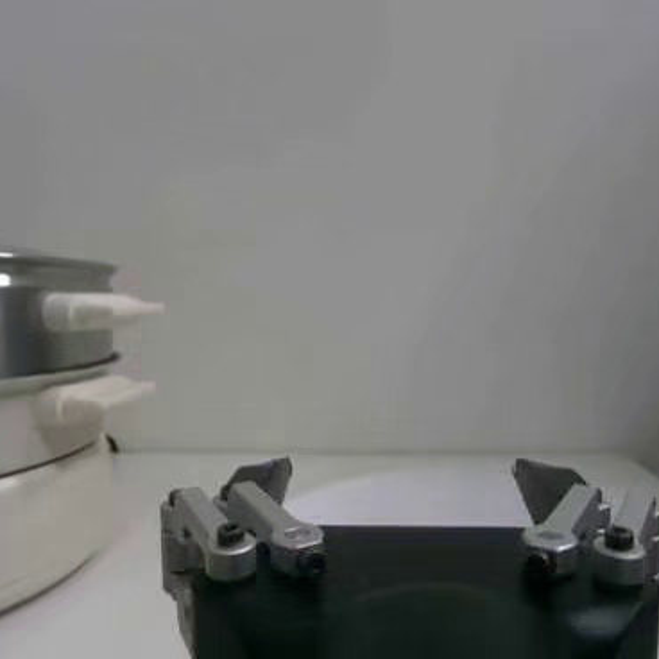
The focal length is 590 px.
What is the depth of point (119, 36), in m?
0.70
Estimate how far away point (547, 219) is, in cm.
72.6
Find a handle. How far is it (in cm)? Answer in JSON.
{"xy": [74, 403], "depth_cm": 36.2}
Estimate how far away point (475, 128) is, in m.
0.71
